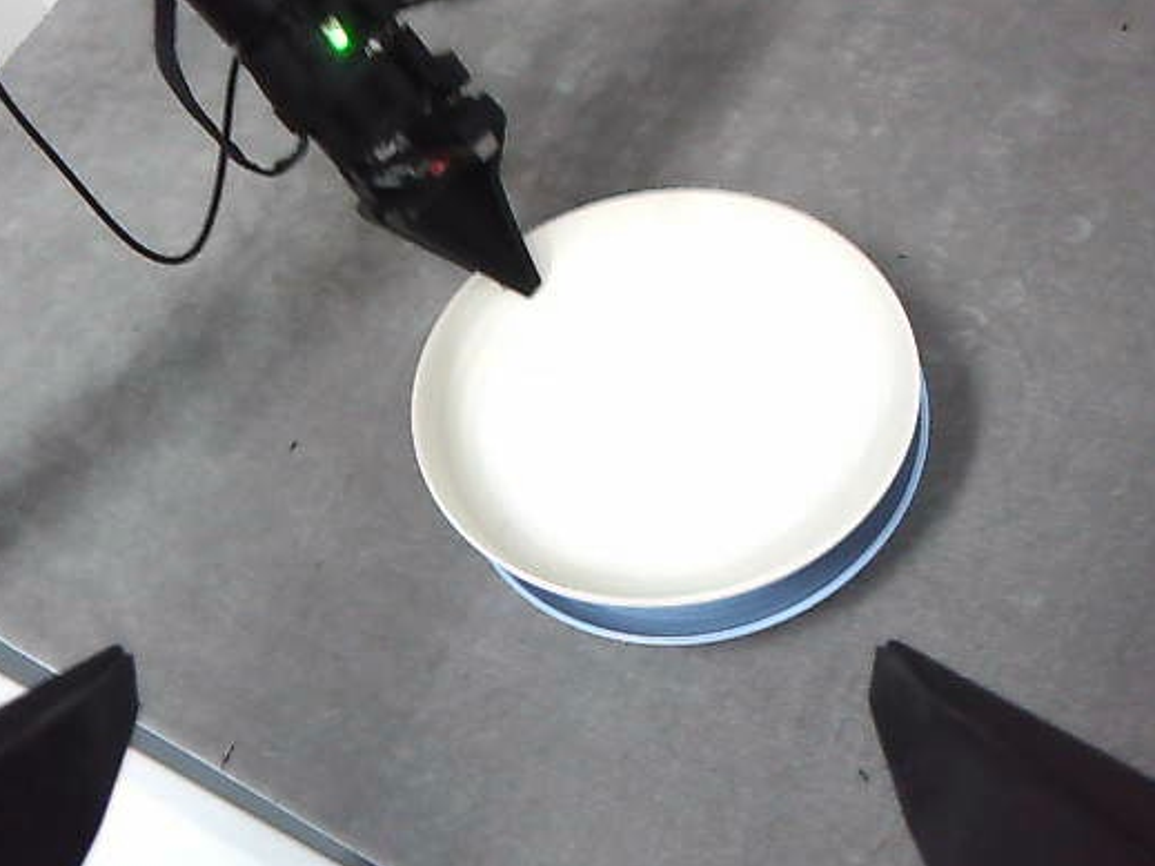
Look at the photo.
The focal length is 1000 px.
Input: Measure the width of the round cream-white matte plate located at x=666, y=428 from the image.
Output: 207 mm.
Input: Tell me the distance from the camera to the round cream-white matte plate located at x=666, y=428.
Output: 432 mm.
